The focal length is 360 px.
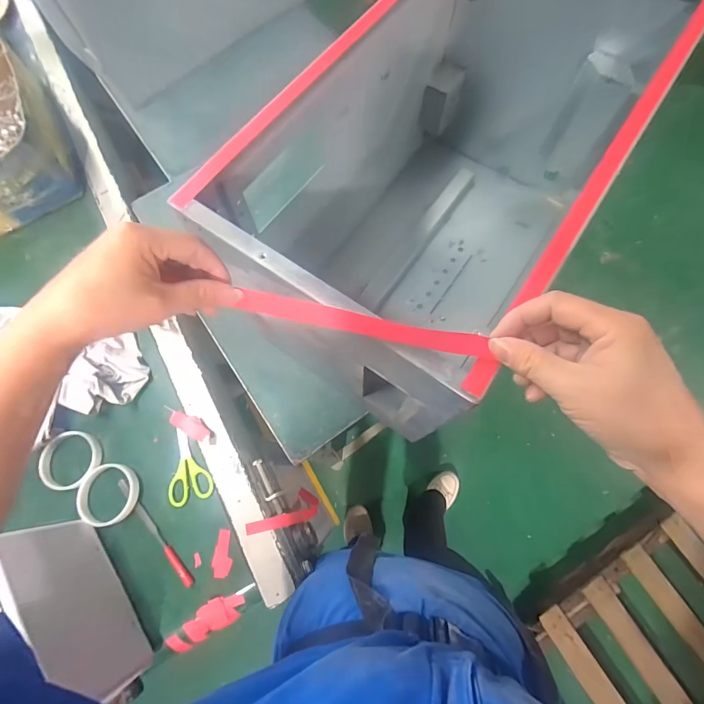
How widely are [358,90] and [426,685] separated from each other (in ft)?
1.823

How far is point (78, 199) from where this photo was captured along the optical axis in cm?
71.1

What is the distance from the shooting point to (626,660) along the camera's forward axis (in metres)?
1.012

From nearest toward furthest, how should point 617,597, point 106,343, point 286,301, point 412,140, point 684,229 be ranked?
point 286,301
point 106,343
point 412,140
point 617,597
point 684,229

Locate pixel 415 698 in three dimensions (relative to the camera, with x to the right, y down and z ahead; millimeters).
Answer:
(35, 189, 198)

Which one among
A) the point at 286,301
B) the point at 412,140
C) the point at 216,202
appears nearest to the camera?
the point at 286,301

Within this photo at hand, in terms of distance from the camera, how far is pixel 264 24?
2.686 ft

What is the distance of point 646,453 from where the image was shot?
16.6 centimetres

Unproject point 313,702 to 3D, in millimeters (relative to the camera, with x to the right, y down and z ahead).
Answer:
(-21, 187, 193)

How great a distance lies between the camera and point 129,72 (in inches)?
28.40

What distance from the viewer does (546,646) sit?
0.999 meters

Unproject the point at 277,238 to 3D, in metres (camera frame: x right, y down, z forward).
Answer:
(-0.095, -0.145, 0.464)

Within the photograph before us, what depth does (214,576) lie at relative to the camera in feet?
1.604

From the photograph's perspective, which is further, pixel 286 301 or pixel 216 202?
pixel 216 202

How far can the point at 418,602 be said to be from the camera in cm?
36.8

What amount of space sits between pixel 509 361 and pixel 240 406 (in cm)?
52.0

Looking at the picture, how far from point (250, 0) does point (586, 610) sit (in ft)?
5.767

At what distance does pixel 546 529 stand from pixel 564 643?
11.15 inches

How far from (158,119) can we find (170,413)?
2.134 feet

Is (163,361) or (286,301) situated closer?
(286,301)

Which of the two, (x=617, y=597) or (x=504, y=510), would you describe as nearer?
(x=617, y=597)

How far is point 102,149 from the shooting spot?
2.488 ft

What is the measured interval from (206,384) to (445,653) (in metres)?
0.469
